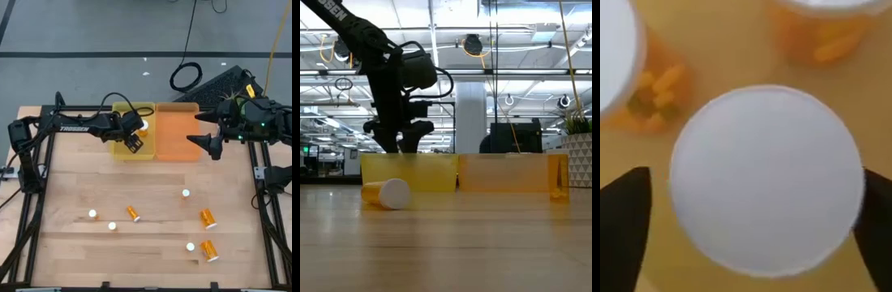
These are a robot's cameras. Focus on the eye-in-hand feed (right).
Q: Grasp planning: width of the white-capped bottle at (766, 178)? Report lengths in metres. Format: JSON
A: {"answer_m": 0.044}
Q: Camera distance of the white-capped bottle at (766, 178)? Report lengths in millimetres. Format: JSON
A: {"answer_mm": 92}
